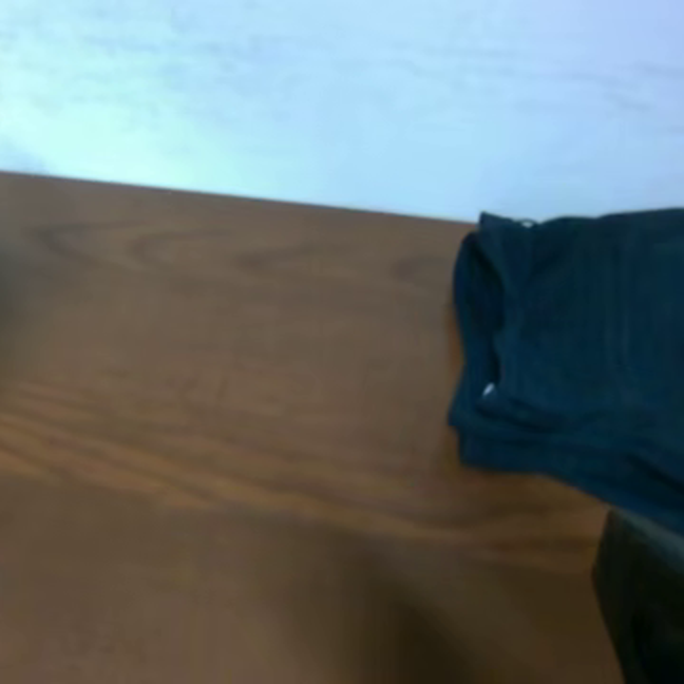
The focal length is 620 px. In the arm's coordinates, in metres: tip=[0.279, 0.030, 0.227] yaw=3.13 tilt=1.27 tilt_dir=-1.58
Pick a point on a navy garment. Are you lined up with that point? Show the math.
Navy garment: at (654, 388)
Spot straight below the gripper: below the image
Offset right in the image ≈ 0.240 m
Offset up in the image ≈ 0.236 m
Image right, in the arm's axes = (cos(yaw), sin(yaw)) = (cos(3.13), sin(3.13)) = (-1.000, 0.012)
Image up, in the arm's axes = (-sin(yaw), cos(yaw)) = (-0.012, -1.000)
Move = offset right × image right + offset up × image up = 0.240 × (-1.000, 0.012) + 0.236 × (-0.012, -1.000) = (-0.243, -0.233) m
New position = tip + move = (0.279, 0.030) + (-0.243, -0.233) = (0.036, -0.203) m
Length of the move = √((-0.243)² + (-0.233)²) = 0.337 m
Lined up (within 0.02 m)? 0.337 ≥ 0.02, so no
